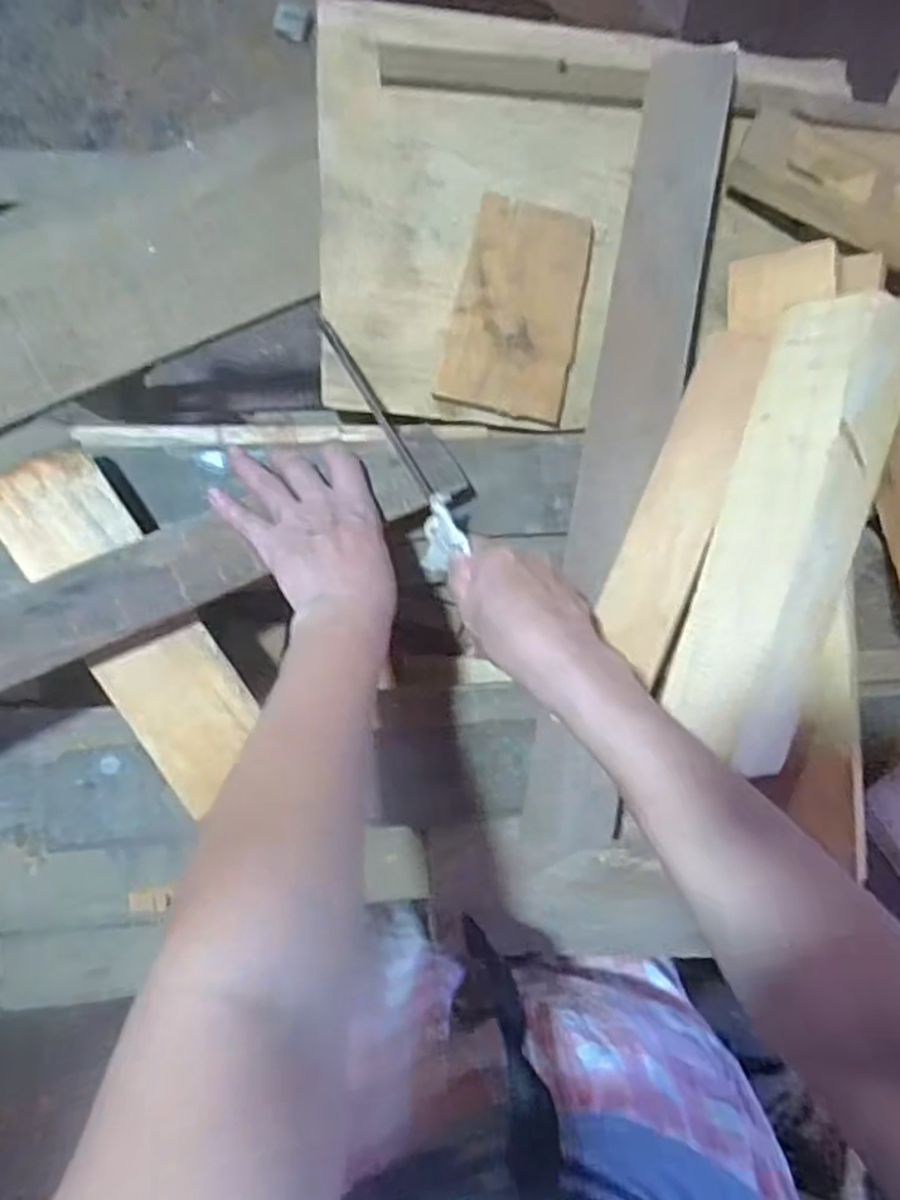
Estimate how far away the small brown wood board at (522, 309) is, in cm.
54.2
